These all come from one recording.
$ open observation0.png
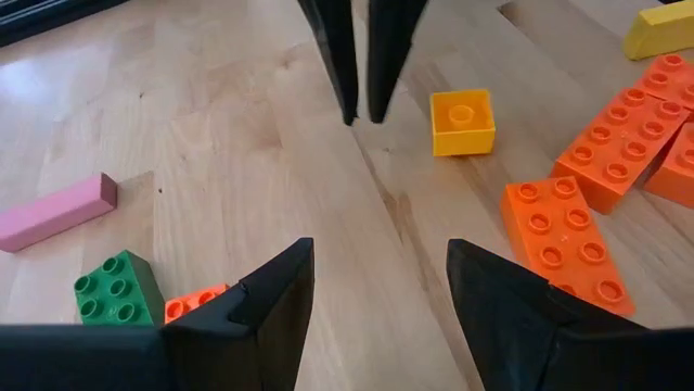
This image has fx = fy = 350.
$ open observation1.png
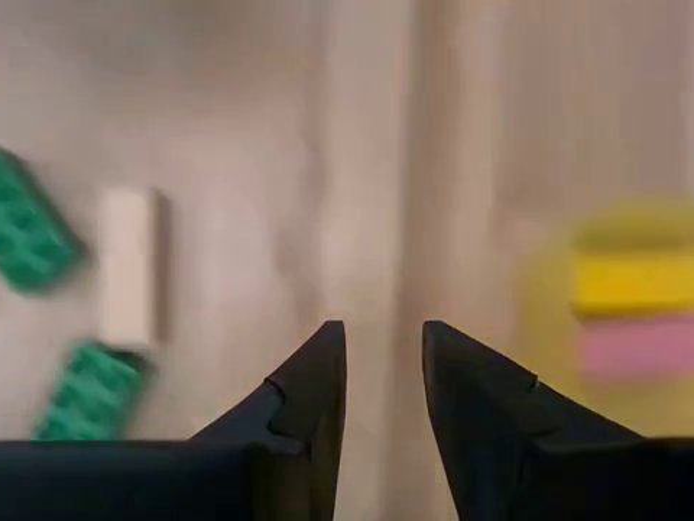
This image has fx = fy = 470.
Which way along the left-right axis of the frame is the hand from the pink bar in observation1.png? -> left
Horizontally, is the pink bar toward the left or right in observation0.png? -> left
